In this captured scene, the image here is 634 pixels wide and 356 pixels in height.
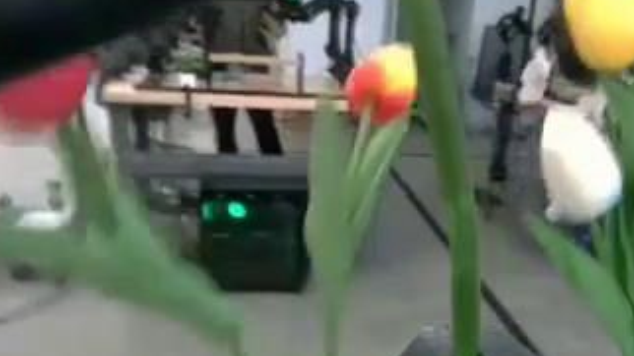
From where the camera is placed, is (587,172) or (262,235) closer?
(587,172)

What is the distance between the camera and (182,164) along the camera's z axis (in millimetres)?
2967

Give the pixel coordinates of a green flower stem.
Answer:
[442, 176]

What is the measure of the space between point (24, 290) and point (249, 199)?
3.321ft

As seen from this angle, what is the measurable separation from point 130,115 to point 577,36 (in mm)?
2949

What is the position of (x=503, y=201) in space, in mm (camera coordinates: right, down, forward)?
(1154, 142, 3846)

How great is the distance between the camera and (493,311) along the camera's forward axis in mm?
2800

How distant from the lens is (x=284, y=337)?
253.1 cm

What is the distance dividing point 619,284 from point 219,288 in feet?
8.928

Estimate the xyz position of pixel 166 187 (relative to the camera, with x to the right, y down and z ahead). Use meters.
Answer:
(-0.674, 0.051, 3.046)

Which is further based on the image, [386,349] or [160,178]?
[160,178]

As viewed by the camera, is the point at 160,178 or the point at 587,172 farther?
the point at 160,178

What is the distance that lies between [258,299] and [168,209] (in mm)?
643

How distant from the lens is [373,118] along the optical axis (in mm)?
294

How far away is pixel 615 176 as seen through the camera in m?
0.253

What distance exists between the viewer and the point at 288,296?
9.438 ft

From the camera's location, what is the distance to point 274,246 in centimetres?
287.8

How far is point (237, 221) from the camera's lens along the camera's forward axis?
2850 millimetres
